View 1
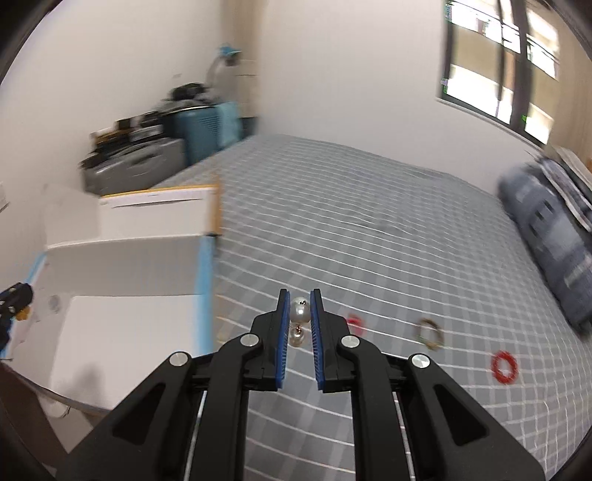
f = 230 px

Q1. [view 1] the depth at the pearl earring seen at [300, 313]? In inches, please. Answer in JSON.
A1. {"value_in": 4.3}

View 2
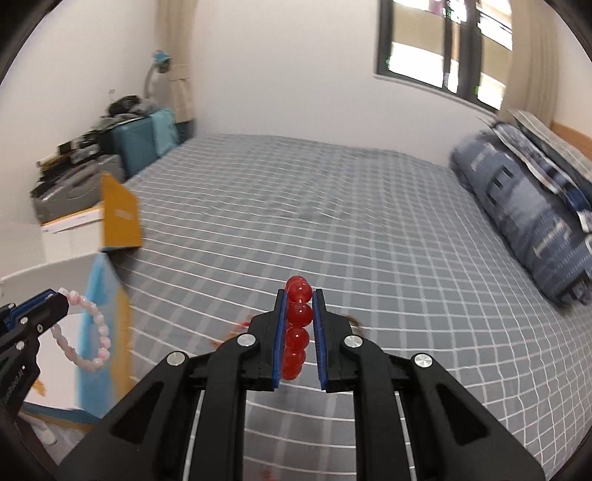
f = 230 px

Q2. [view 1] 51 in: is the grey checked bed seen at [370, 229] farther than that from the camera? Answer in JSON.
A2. {"value": false}

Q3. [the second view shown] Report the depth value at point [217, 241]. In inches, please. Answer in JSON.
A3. {"value_in": 18.9}

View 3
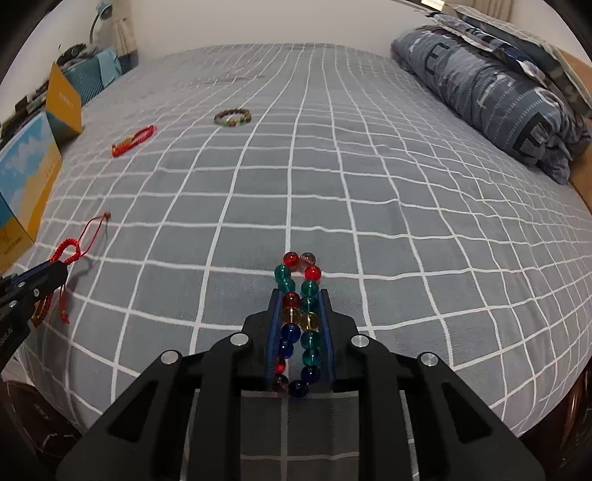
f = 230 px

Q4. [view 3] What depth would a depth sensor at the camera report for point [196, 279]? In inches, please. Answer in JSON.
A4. {"value_in": 5.0}

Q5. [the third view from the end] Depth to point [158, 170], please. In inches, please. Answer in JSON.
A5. {"value_in": 29.6}

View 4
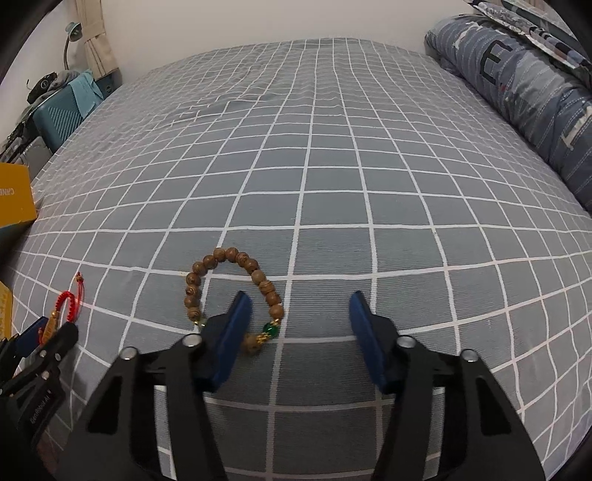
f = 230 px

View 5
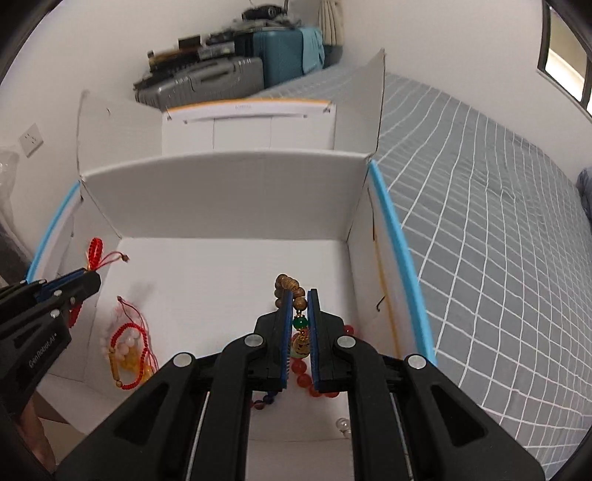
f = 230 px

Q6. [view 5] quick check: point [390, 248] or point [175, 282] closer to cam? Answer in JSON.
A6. {"value": "point [390, 248]"}

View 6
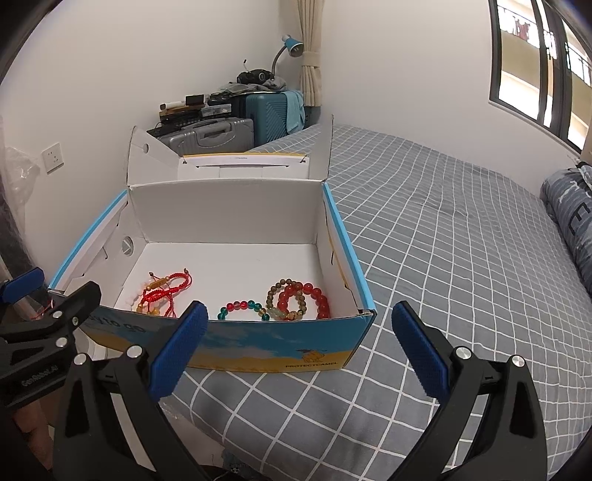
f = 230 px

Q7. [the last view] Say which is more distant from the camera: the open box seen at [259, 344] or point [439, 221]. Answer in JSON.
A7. {"value": "point [439, 221]"}

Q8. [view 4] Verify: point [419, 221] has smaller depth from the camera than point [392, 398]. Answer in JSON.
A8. {"value": false}

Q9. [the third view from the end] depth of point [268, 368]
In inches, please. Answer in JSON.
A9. {"value_in": 3.8}

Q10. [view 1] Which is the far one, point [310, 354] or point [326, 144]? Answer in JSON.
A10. {"value": "point [326, 144]"}

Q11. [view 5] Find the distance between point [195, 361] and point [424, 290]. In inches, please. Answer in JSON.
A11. {"value_in": 9.9}

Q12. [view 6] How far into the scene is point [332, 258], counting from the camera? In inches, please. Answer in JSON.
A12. {"value_in": 10.8}

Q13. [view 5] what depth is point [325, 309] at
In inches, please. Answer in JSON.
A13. {"value_in": 8.8}

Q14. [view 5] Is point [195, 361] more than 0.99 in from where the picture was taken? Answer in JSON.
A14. {"value": true}

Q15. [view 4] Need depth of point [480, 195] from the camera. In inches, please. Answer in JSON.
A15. {"value_in": 6.8}

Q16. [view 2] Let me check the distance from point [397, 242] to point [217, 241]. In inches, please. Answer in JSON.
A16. {"value_in": 17.0}

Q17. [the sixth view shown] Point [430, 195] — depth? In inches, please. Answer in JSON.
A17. {"value_in": 26.3}

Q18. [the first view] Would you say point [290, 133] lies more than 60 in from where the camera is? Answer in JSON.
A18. {"value": false}

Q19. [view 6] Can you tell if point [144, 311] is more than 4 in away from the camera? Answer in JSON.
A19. {"value": true}

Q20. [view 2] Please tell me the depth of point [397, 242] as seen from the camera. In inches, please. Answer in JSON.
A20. {"value_in": 21.1}

